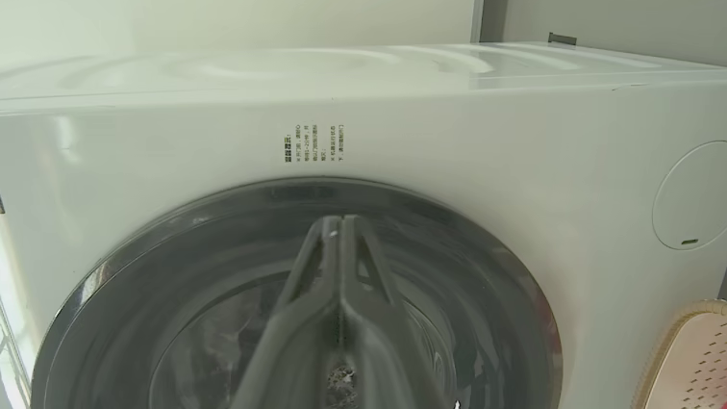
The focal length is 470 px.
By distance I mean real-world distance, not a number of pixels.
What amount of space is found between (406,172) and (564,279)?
201 millimetres

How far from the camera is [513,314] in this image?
0.439m

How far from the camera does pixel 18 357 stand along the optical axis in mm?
411

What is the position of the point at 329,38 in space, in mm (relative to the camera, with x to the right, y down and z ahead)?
(-67, -327, 930)

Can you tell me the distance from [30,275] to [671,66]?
2.175 feet

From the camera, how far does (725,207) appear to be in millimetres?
461

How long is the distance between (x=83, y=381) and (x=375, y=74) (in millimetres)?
393

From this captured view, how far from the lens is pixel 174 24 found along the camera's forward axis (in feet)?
2.847

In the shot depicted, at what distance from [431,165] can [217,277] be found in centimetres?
20.8

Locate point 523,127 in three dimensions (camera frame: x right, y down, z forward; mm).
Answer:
(137, -66, 403)

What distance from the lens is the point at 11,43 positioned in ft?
2.712

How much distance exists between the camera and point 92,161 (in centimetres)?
36.1

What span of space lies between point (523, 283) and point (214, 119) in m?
0.305

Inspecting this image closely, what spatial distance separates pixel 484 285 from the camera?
429 millimetres

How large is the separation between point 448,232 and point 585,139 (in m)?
0.147

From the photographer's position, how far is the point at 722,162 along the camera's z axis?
0.444 meters

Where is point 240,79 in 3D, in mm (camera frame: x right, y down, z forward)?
(-116, -118, 447)

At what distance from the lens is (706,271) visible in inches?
19.04
